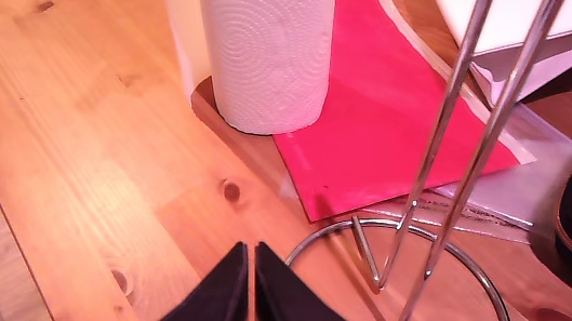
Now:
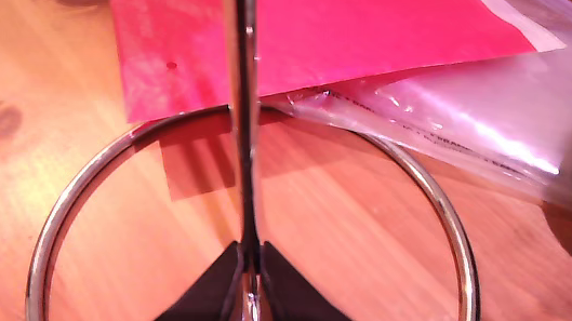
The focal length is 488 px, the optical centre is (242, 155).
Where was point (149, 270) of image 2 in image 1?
[329, 270]
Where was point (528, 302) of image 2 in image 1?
[520, 285]
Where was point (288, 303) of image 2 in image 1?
on the gripper
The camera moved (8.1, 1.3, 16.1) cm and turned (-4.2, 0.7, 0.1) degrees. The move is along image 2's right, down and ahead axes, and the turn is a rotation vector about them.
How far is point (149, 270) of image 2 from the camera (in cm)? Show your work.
Match in image 1: (329, 270)
Lens distortion: small
With the camera's turn undone = (329, 270) rotated by (4.2, -0.7, -0.1) degrees = (322, 232)
Parallax in x = 322 − 149 = 173 px
Pixels from centre = 322 − 242 = 80 px
Depth = (focal length × move right − pixels from centre × move ahead) ÷ parallax = (488 × 8.1 − 80 × 16.1) ÷ 173 = (3952.8 − 1288) ÷ 173 = 2664.8 ÷ 173 = 15.4 cm
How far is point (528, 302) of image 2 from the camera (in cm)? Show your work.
Match in image 1: (520, 285)
Lens distortion: small
With the camera's turn undone = (520, 285) rotated by (4.2, -0.7, -0.1) degrees = (508, 246)
Parallax in y = 246 − 302 = -56 px
Pixels from centre = 246 − 155 = 91 px
Depth = (focal length × move down − pixels from centre × move ahead) ÷ parallax = (488 × 1.3 − 91 × 16.1) ÷ (-56) = (634.4 − 1465.1) ÷ (-56) = -830.7 ÷ (-56) = 14.8 cm
